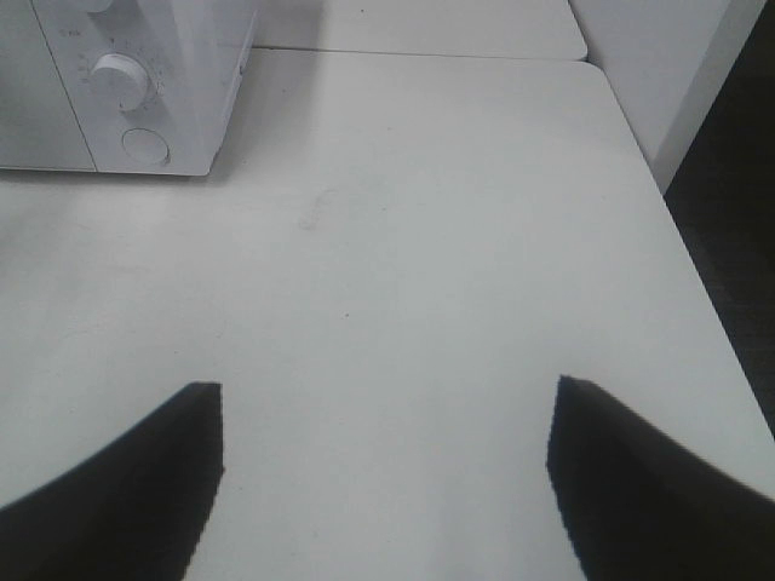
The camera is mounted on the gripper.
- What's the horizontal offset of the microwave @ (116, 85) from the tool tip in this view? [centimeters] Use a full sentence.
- The side offset from the fingertips to the microwave @ (116, 85) works out to 18.4 centimeters to the left.
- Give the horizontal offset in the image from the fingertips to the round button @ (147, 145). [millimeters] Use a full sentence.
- Measured sideways from the fingers, the position of the round button @ (147, 145) is 185 millimeters to the left.
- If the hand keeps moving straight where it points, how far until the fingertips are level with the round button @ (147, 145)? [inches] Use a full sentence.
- For the fingertips to be even with the round button @ (147, 145), the arm must advance 15.5 inches.
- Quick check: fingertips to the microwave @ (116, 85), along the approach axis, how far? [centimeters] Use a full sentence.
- Along the tool axis, the microwave @ (116, 85) sits beyond the tool tip by 35.1 centimeters.
